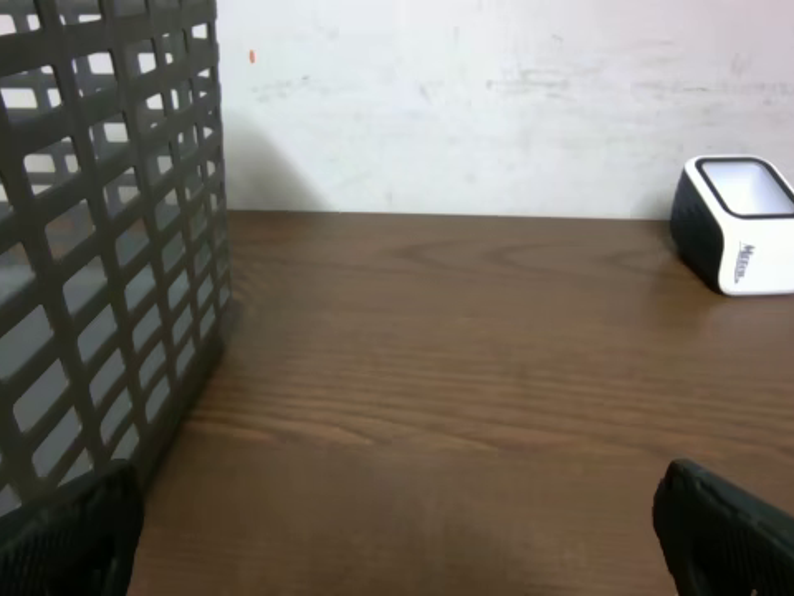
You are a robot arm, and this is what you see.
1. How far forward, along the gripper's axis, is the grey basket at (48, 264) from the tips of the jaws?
Approx. 9 cm.
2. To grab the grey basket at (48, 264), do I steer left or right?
Left.
